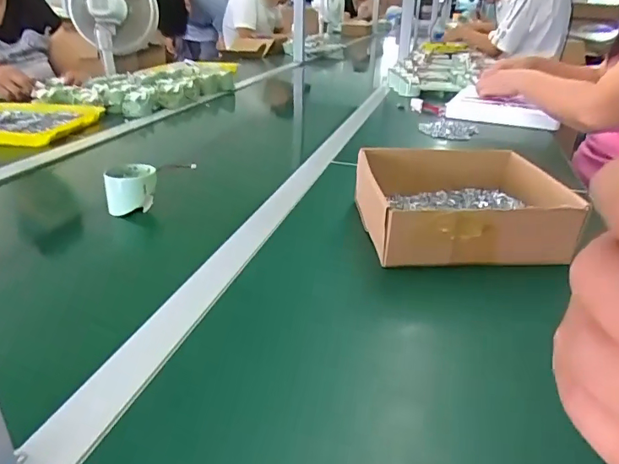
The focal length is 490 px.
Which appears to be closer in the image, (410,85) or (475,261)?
(475,261)

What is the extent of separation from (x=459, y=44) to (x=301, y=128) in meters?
0.916

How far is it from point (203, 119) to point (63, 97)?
1.151ft

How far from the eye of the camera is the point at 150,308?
7.802ft

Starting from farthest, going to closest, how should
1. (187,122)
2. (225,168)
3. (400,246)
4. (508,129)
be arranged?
(225,168), (187,122), (508,129), (400,246)

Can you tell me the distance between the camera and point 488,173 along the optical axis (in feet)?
2.146

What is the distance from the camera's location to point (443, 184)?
671 mm

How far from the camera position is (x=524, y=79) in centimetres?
106.2

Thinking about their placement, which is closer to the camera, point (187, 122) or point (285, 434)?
point (285, 434)

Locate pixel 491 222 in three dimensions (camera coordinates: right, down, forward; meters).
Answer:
(0.179, -0.010, 0.481)

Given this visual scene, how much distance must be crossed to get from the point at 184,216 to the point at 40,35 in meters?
0.904

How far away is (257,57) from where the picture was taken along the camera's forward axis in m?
2.322

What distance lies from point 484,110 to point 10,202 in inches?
60.62

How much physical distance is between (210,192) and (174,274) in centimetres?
46.0

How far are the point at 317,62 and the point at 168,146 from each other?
1163 mm

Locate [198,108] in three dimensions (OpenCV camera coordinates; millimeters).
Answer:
(-288, -319, 1259)

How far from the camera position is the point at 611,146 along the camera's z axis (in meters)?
1.006

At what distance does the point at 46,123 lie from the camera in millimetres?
988

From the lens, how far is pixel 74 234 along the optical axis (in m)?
1.856

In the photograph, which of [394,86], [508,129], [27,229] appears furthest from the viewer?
[27,229]

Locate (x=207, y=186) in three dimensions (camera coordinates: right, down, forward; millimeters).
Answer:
(-447, -197, 2131)

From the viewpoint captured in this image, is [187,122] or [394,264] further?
[187,122]

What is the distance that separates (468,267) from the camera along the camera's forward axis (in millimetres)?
517
